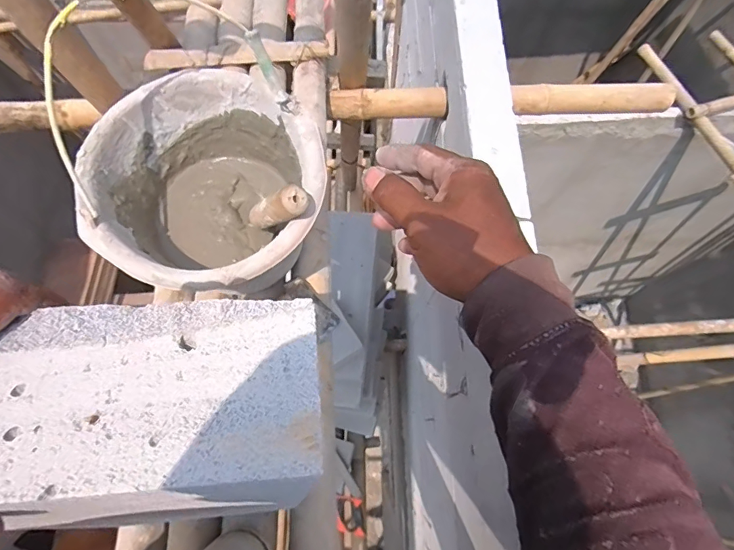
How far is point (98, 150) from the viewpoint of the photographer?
53.0 cm

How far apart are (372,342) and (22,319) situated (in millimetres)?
1341

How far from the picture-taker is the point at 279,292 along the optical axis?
0.653 m

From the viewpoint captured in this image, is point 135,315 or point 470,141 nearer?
point 135,315

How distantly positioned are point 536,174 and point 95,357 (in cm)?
288.0

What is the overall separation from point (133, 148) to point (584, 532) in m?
0.613

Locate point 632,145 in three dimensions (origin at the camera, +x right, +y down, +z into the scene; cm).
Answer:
(141.1, -68.8, 235.5)

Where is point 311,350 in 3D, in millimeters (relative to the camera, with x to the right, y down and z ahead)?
(-25, 33, 195)

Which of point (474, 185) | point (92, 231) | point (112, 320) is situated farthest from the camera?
point (92, 231)

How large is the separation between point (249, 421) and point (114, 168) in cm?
49.7

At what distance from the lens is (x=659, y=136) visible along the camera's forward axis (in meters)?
2.280

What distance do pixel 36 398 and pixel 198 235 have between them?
46.9cm

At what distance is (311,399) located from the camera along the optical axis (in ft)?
0.602

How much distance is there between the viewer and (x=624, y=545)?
0.182 metres

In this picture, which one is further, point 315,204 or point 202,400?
point 315,204

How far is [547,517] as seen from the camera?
0.202 meters

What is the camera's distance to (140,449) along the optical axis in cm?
16.5

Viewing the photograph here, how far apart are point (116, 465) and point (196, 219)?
0.502m

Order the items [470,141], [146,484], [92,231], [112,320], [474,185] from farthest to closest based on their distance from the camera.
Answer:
[470,141], [92,231], [474,185], [112,320], [146,484]

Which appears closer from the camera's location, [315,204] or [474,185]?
[474,185]

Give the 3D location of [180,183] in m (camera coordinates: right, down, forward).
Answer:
(-0.267, -0.130, 0.635)

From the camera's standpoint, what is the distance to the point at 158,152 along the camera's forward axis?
0.602 metres

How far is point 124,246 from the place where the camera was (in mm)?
472
